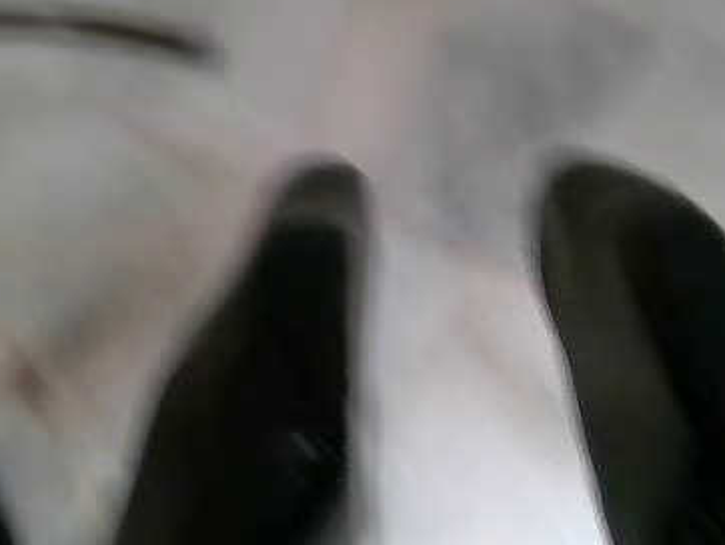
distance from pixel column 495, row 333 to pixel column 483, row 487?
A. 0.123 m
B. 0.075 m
A.
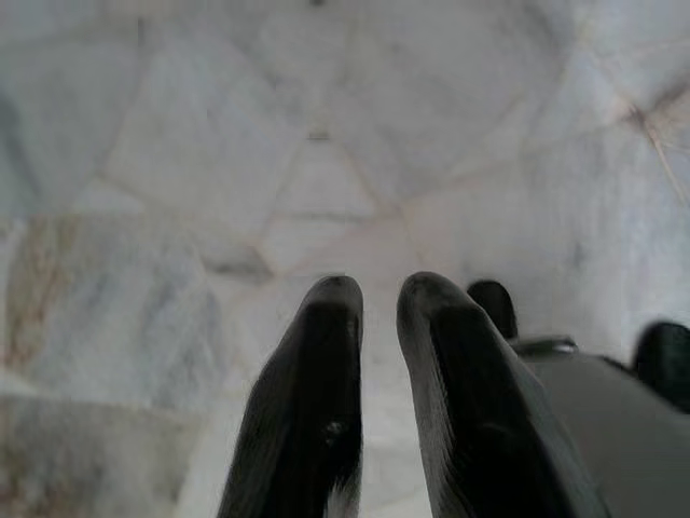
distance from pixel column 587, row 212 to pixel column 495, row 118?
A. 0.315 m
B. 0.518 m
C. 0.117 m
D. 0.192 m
D.
